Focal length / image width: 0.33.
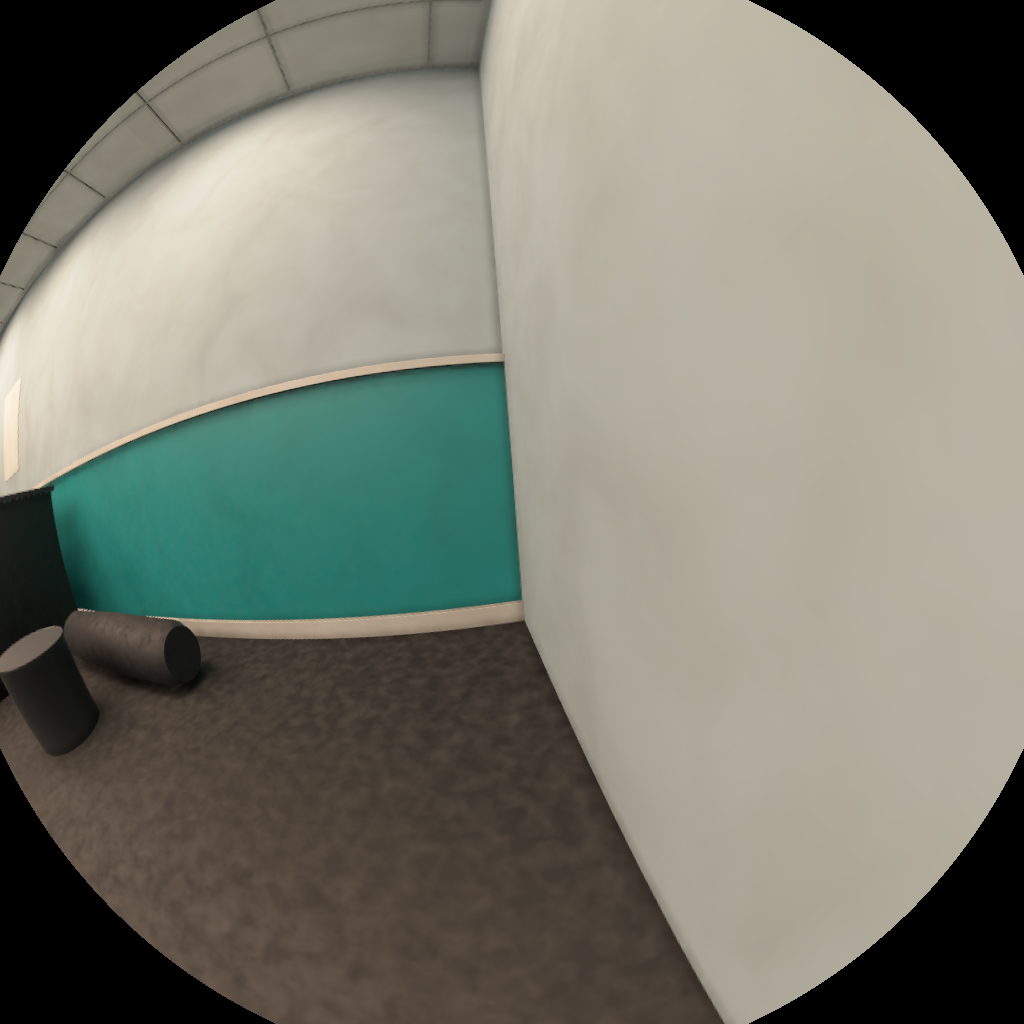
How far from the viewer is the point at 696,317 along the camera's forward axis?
213mm

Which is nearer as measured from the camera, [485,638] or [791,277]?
[791,277]

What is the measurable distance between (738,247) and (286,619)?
5.166 feet

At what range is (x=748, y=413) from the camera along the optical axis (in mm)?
186

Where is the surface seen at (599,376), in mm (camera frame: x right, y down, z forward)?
(115, -178, 412)

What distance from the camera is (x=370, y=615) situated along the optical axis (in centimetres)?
117.9

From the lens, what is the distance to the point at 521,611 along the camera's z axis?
49.28 inches

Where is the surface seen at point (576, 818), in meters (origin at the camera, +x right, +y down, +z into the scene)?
(0.121, 0.574, 0.445)

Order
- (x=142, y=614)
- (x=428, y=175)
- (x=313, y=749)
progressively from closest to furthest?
1. (x=313, y=749)
2. (x=428, y=175)
3. (x=142, y=614)

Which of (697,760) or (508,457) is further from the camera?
(508,457)

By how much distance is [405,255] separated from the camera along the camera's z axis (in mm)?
972

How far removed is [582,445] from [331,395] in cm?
94.2

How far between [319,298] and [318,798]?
59.82 inches

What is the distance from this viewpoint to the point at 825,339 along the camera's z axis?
4.35 inches

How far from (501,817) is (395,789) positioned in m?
0.23

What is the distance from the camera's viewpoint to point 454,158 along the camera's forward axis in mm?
889

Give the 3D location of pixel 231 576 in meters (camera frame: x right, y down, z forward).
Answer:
(-1.156, 0.266, 1.049)

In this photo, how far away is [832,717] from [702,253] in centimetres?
33.4

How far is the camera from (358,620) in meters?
1.15

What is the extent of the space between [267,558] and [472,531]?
821 mm

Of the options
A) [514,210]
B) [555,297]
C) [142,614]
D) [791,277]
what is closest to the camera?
[791,277]

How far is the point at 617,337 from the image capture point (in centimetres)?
34.5

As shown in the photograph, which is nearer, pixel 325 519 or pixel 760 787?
pixel 760 787
